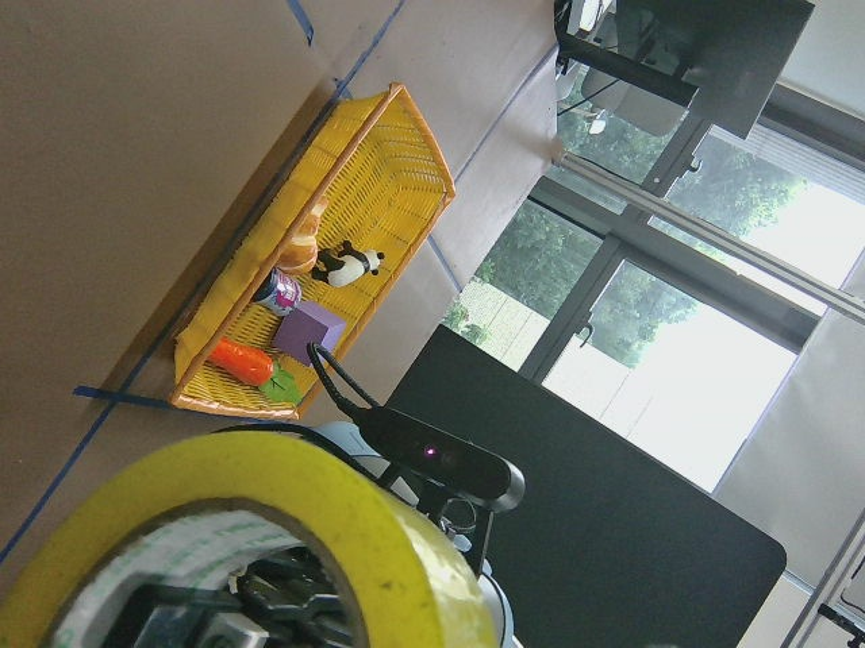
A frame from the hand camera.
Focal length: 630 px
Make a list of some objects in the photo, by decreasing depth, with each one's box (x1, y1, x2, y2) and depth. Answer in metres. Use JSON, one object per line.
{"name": "black monitor", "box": [557, 0, 814, 138], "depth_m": 1.132}
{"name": "yellow woven basket", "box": [170, 84, 455, 418], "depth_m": 0.836}
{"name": "toy panda", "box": [311, 240, 385, 288], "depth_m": 0.804}
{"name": "purple block", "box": [273, 301, 346, 366], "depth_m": 0.791}
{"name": "orange toy carrot", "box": [208, 338, 274, 386], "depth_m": 0.750}
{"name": "small can", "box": [251, 267, 301, 317], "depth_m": 0.691}
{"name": "toy croissant", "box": [277, 197, 328, 275], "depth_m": 0.680}

